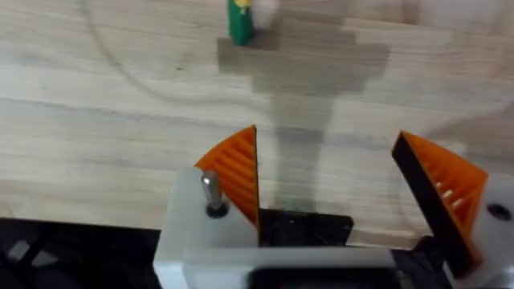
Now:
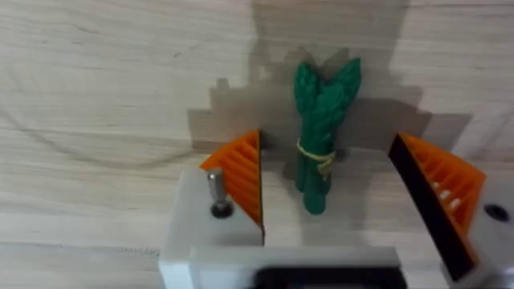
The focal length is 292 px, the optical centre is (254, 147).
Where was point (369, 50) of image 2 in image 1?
out of view
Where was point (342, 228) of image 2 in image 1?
[277, 92]
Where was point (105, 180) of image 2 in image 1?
[123, 40]
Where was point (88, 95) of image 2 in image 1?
out of view
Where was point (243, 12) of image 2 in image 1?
out of view
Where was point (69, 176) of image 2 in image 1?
[101, 35]
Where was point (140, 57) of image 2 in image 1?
out of view
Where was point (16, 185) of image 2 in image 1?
[67, 41]
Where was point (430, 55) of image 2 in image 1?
out of view
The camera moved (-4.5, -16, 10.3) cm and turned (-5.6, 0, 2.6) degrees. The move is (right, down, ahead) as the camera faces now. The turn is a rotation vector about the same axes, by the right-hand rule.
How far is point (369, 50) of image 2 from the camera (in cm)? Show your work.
Match in image 1: out of view, so can't triangulate
Depth ~ 15.6 cm
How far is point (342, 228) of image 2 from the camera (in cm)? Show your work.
Match in image 1: (277, 92)
Lens distortion: small
With the camera's turn undone = (277, 92) rotated by (5.6, 0, -2.6) degrees = (274, 61)
Disparity in y = 61 - 228 = -167 px
Pixels from centre = 61 - 147 = -86 px
Depth = (focal length * move down - pixels from centre * move ahead) / disparity = (292 * (-16) - (-86) * 10.3) / (-167) = (-4672 - (-885.8)) / (-167) = -3786.2 / (-167) = 22.7 cm
